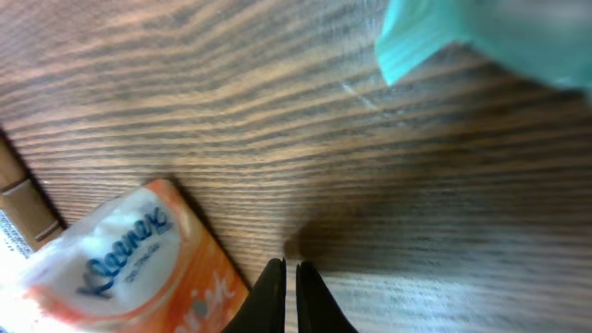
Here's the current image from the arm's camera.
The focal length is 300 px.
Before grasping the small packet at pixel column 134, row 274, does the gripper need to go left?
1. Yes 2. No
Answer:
1
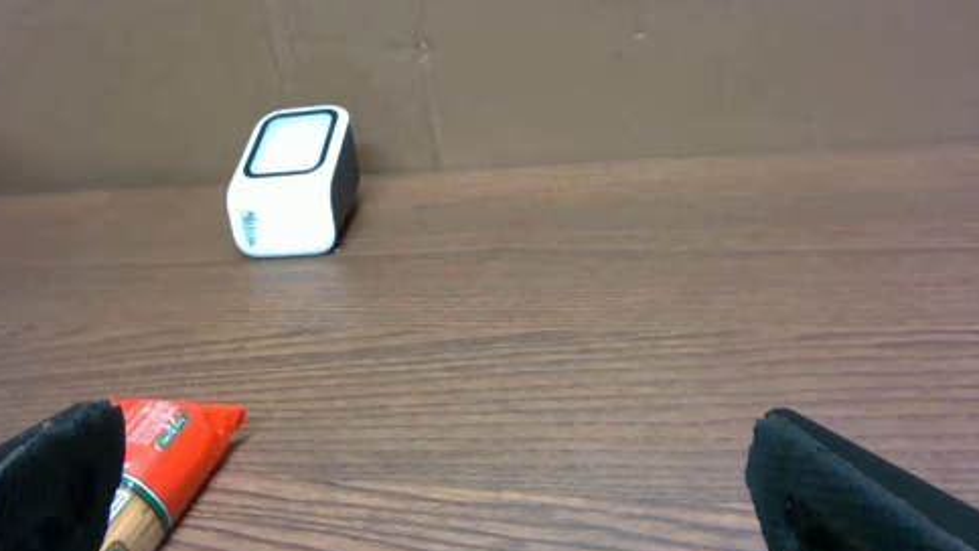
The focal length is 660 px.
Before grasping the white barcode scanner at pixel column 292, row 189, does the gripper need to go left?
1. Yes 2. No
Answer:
1
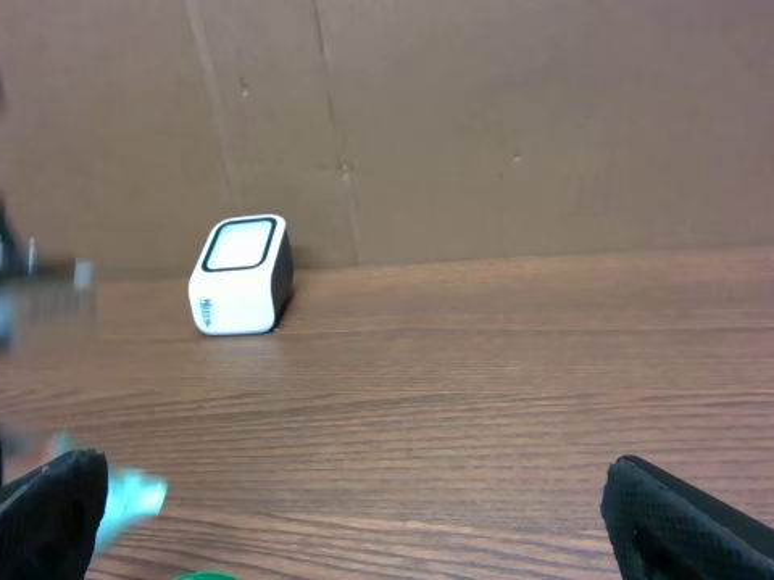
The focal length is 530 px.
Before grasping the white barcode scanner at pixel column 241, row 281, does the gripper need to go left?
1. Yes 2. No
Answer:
1
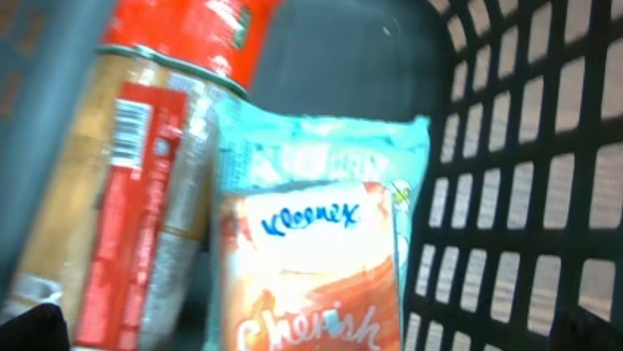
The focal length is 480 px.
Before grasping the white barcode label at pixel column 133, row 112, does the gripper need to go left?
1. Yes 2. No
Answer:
1
